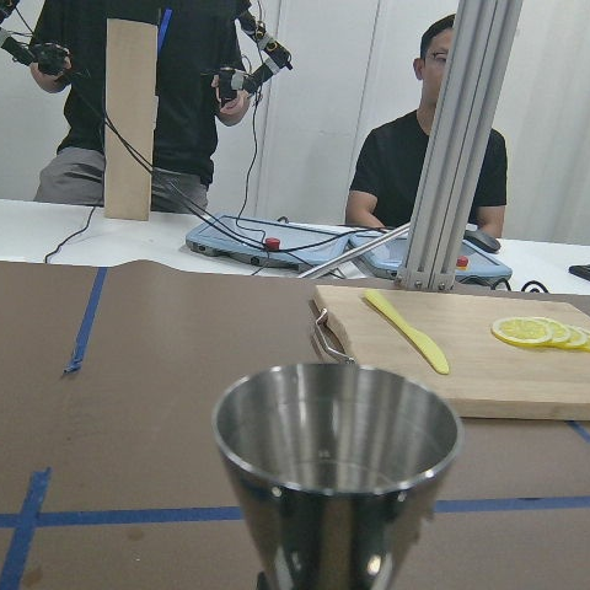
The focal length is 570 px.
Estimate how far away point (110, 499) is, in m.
0.327
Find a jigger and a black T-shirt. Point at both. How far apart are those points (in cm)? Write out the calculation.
Jigger: pixel (337, 451), depth ≈ 18.1 cm
Black T-shirt: pixel (392, 154), depth ≈ 182.4 cm
Gap in the image plane ≈ 61.3 cm
Depth gap = 182.4 − 18.1 = 164.3 cm
Total distance = √(gap in the image plane² + depth gap²) = √(61.3² + 164.3²) = 175.4 cm
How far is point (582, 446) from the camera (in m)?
0.440
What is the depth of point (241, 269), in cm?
102.8
